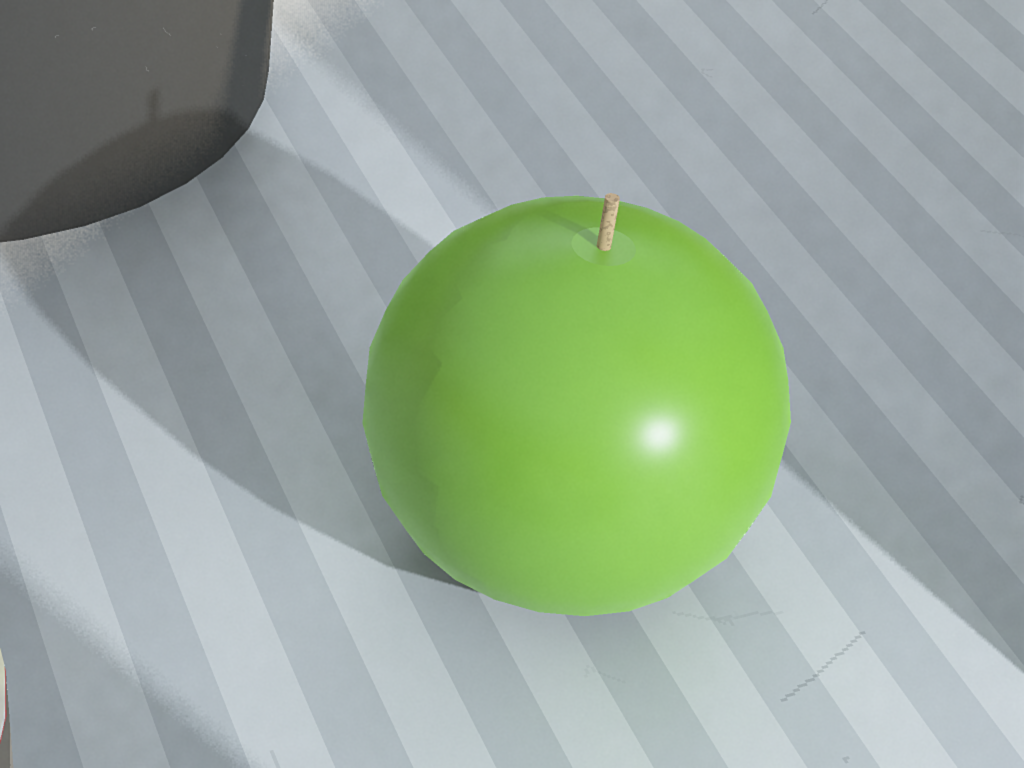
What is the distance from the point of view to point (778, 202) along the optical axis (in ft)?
1.576

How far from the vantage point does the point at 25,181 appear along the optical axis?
0.424 m

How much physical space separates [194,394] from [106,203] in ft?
0.212

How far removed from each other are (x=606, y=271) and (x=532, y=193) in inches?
5.75

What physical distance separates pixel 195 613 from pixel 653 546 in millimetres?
87

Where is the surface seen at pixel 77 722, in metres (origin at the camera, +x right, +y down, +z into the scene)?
(-0.074, 0.058, 0.332)

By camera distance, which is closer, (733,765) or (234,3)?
(733,765)

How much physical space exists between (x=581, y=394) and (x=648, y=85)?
0.709 feet

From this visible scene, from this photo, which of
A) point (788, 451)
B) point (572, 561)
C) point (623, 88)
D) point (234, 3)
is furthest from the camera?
point (623, 88)

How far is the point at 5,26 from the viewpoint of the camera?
398 millimetres

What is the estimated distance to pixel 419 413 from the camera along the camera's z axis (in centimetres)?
32.8

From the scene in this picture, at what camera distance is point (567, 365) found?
0.318 m

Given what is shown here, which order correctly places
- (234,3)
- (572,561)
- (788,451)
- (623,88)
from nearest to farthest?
(572,561) < (788,451) < (234,3) < (623,88)

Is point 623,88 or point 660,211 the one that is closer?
point 660,211

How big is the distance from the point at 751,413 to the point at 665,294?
0.025 meters

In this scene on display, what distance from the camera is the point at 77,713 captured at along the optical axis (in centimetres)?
33.4

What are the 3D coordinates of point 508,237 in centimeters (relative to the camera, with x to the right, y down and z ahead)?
(-0.1, -2.5, 33.6)

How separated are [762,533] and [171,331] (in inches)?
5.21

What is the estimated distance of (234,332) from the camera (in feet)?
1.370

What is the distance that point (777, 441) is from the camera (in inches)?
13.40

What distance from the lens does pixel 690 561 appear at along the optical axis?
1.101ft

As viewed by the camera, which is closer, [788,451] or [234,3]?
[788,451]

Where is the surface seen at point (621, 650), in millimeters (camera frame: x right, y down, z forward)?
(20, 49, 359)
